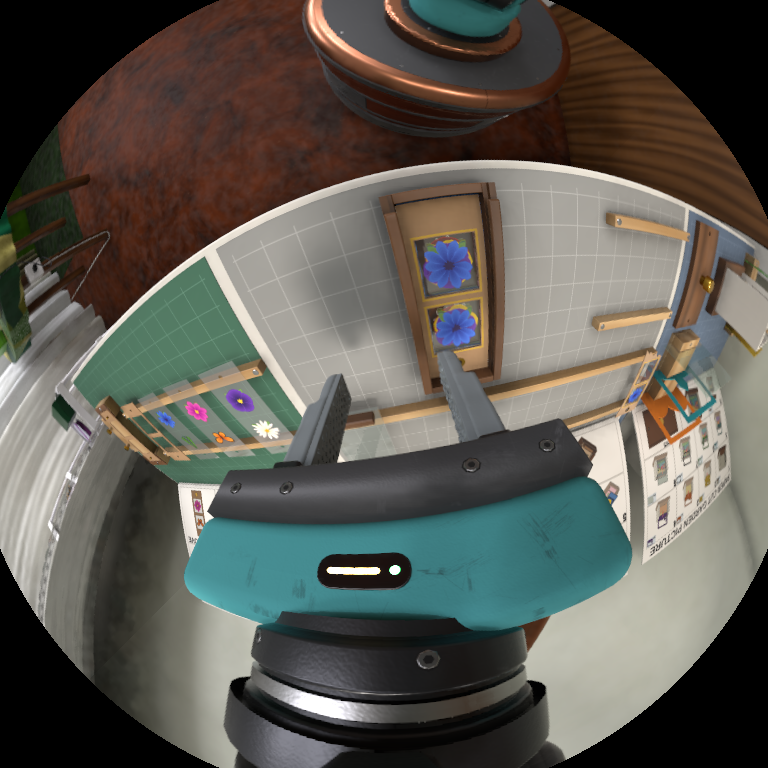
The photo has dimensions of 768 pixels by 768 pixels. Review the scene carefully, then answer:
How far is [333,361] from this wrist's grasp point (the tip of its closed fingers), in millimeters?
72

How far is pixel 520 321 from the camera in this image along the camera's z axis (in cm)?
18.2

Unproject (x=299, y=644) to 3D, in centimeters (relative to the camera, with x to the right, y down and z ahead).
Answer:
(-1.3, 4.0, 2.2)

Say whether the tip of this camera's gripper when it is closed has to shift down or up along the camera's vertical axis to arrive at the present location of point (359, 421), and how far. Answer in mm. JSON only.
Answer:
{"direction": "down", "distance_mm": 37}

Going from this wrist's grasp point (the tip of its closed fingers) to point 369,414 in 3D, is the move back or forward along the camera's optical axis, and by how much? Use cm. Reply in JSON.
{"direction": "forward", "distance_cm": 7.0}

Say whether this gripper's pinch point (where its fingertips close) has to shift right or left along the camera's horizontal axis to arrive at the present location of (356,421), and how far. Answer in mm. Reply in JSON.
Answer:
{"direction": "left", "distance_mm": 29}

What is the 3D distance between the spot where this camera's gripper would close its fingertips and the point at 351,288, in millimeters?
68

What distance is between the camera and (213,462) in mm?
330

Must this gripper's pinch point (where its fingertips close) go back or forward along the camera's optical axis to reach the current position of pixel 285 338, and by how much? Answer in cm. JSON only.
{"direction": "forward", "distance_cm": 3.5}

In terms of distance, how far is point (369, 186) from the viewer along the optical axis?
11.6 cm

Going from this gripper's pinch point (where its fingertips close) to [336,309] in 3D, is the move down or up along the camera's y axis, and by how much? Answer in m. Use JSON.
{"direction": "up", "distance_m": 0.049}

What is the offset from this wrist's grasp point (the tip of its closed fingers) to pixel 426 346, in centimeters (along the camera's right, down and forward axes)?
(2.7, -2.4, 3.2)

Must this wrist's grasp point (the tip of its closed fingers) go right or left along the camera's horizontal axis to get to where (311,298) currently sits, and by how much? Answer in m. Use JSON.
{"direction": "left", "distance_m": 0.056}

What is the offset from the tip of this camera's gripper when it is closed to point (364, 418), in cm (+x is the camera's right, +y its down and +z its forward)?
(-2.2, 3.5, 6.8)

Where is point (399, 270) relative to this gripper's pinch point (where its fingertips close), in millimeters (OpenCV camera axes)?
(4, -60, -19)

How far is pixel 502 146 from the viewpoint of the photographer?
21.39 inches

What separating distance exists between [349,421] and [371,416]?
0.021 m

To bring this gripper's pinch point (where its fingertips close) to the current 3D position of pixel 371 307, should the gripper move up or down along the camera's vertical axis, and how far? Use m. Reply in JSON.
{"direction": "up", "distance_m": 0.050}
